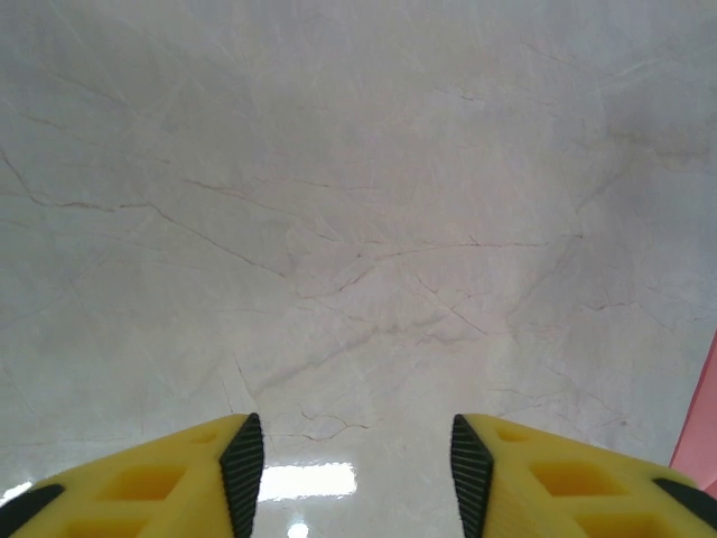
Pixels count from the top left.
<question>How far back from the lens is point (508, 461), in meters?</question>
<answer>The camera is 0.068 m from point (508, 461).</answer>
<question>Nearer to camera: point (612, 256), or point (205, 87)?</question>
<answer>That would be point (205, 87).</answer>
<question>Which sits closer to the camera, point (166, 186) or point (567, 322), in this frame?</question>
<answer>Point (166, 186) sits closer.</answer>
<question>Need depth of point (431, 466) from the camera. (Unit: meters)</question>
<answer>0.231 m or so.</answer>
